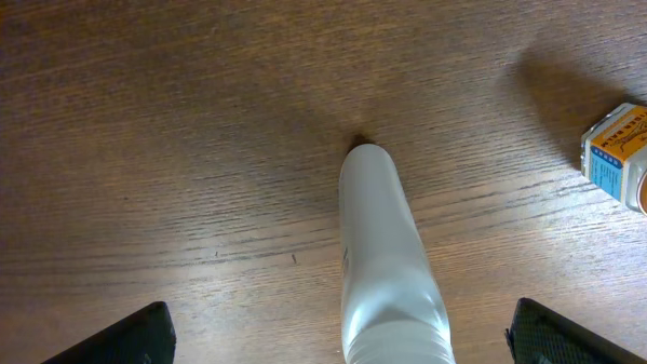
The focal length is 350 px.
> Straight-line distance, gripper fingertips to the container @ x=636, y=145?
Approximately 14.2 cm.
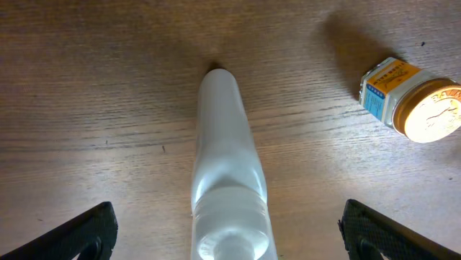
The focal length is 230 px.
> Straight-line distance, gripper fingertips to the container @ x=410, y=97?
Approximately 12.6 cm.
